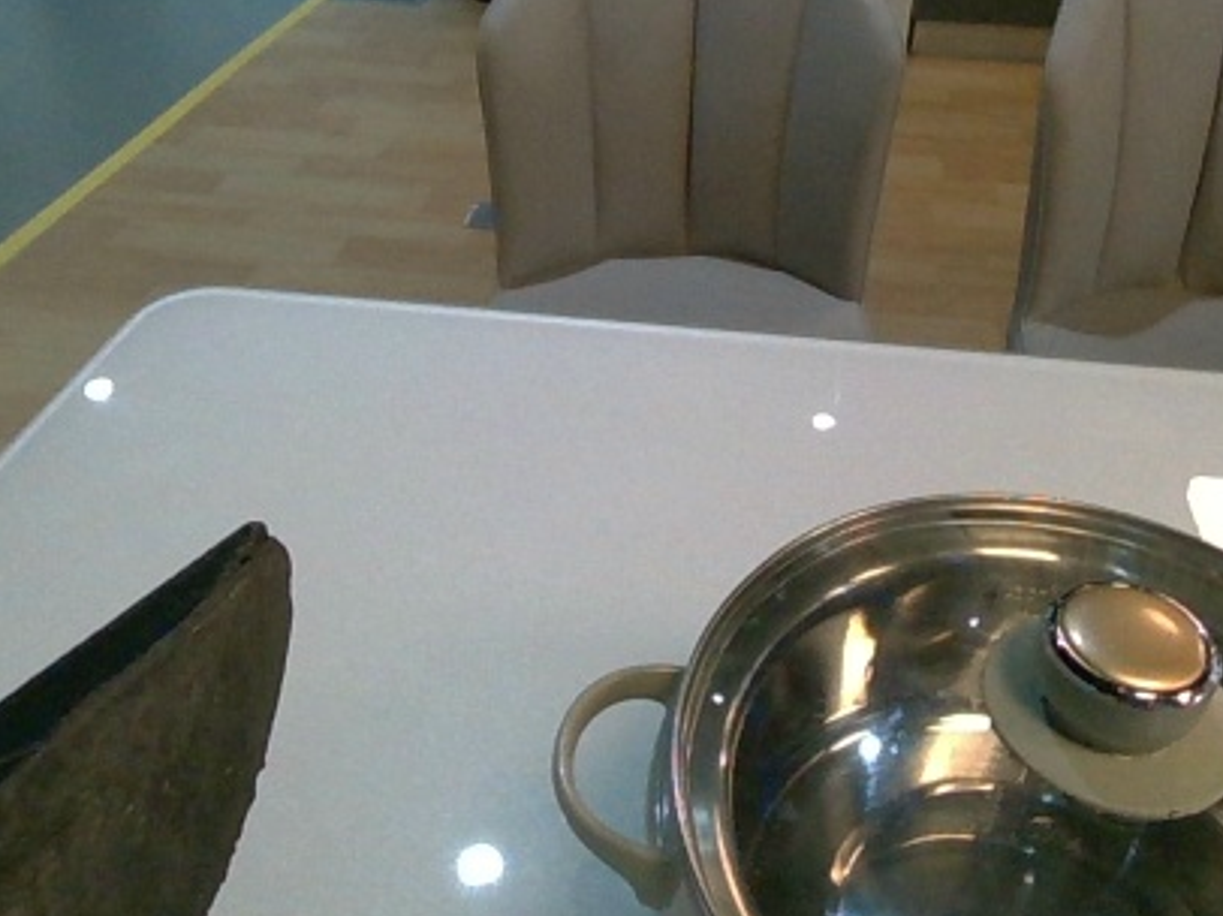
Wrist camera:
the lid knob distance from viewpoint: 31cm
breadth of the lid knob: 4cm
